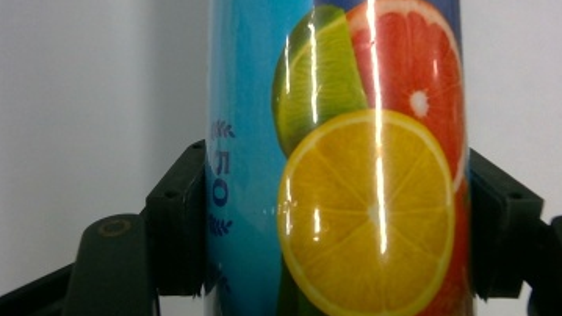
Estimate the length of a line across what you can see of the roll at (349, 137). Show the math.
Real span ≈ 5.7 cm
Edge pixels: (207, 137), (465, 137)
Span in the image = 465 - 207 = 258 px
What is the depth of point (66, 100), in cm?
18.4
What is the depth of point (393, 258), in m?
0.063
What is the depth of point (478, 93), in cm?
27.9
